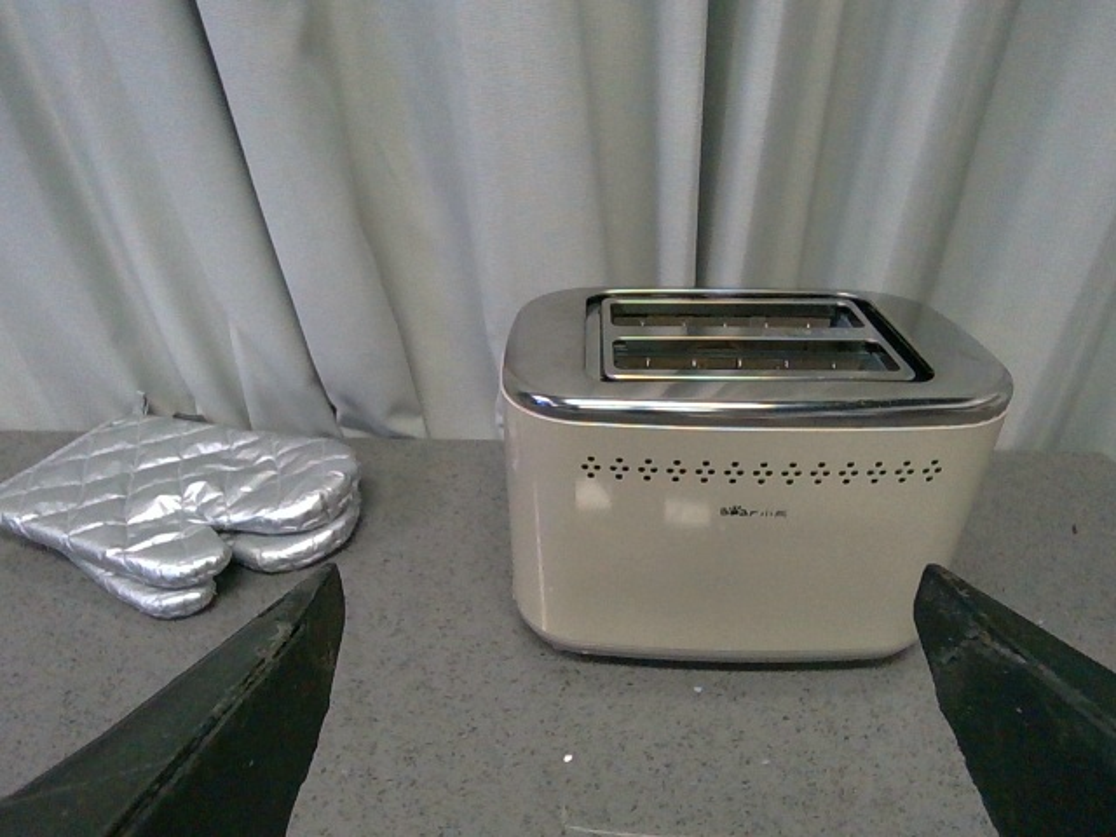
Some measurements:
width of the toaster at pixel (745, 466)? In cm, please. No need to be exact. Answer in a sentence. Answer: The span of the toaster at pixel (745, 466) from edge to edge is 24cm.
